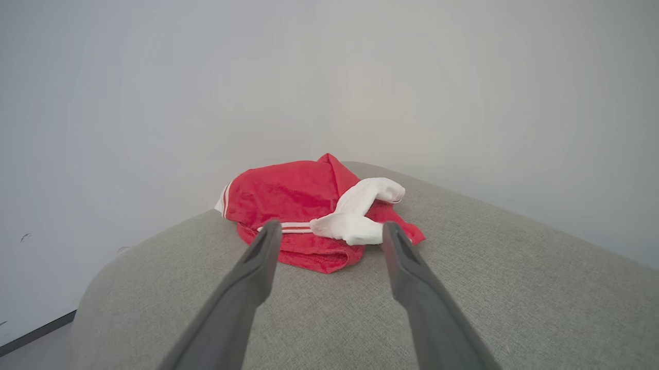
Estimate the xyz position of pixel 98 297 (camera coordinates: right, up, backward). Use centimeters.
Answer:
(-25.8, -12.6, -27.6)

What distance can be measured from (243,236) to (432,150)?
0.390 meters

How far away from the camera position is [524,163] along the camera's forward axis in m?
0.384

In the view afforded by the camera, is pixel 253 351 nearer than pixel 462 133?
Yes

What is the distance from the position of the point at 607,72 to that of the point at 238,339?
43.5 cm

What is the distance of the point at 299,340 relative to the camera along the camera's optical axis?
0.643 ft

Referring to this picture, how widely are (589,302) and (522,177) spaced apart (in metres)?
0.241

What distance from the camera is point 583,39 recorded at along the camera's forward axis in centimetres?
27.8

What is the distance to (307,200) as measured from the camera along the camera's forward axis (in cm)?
31.5

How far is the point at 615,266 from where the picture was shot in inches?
8.94

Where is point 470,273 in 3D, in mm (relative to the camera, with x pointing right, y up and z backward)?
(128, -80, -231)

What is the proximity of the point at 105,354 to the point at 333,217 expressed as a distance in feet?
0.772

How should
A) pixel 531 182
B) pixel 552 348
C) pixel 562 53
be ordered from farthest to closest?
1. pixel 531 182
2. pixel 562 53
3. pixel 552 348

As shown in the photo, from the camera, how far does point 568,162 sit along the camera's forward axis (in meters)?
0.339

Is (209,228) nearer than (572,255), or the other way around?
(572,255)

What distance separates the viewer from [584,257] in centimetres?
24.1

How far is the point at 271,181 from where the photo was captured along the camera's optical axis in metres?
0.324

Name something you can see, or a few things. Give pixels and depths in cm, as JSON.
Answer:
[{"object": "garment", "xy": [303, 205], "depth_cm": 31.7}]
